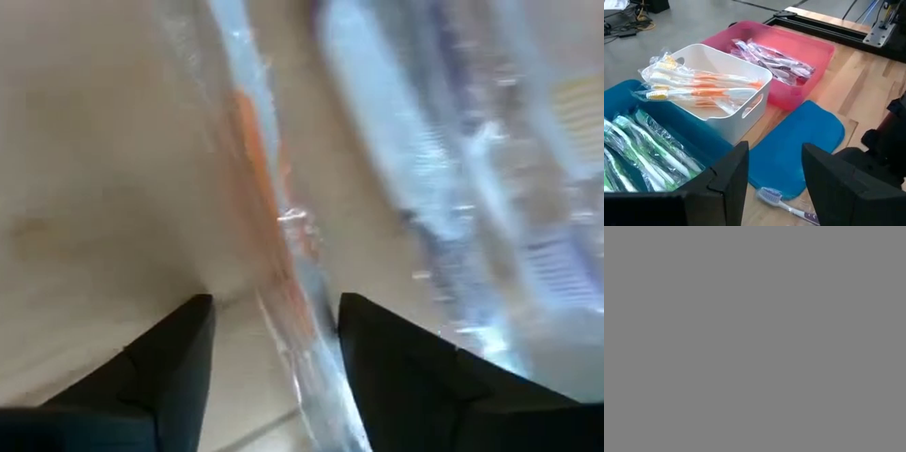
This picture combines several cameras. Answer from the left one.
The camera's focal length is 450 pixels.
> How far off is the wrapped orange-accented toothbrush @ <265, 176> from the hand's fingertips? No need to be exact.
Around 3 centimetres
